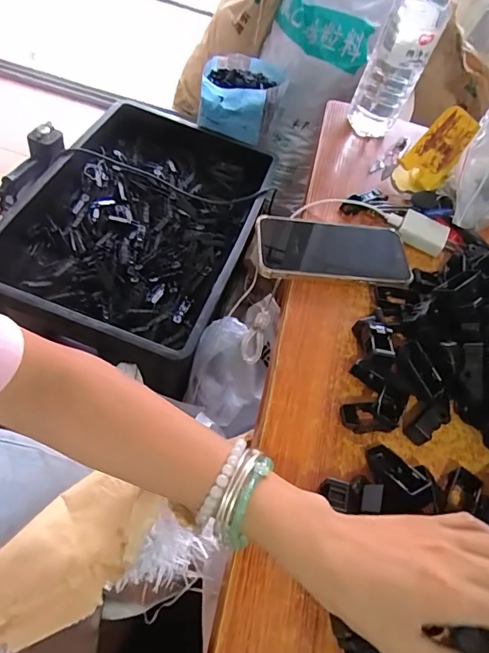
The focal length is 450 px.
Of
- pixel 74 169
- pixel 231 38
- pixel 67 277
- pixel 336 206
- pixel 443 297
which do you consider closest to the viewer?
pixel 443 297

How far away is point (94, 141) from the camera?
1007mm

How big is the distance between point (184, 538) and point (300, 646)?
0.103 meters

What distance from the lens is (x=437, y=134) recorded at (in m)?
0.531

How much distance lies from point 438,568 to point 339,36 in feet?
3.580

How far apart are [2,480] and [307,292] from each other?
1.125 ft

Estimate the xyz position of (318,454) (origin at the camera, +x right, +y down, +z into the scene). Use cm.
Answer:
(6.0, 10.3, 36.9)

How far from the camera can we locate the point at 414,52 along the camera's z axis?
19.84 inches

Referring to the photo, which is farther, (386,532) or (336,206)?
(336,206)

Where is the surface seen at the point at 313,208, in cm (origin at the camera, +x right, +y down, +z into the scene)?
(8.1, -14.1, 52.7)

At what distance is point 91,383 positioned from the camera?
296 mm

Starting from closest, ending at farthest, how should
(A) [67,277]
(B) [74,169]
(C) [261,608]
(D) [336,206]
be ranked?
(C) [261,608]
(D) [336,206]
(A) [67,277]
(B) [74,169]

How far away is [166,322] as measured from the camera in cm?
80.8

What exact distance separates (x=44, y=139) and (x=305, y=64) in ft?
2.115

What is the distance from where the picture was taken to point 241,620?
301 millimetres

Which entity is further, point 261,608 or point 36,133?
point 36,133

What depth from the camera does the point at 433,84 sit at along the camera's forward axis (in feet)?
3.661

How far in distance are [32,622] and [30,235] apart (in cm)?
71.6

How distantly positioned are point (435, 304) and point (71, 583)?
15.23 inches

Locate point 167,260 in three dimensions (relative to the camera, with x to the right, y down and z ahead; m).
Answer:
(-0.151, -0.131, 0.869)

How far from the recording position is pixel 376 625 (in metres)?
0.251

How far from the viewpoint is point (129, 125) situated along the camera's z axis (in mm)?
1039

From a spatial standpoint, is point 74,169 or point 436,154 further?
point 74,169
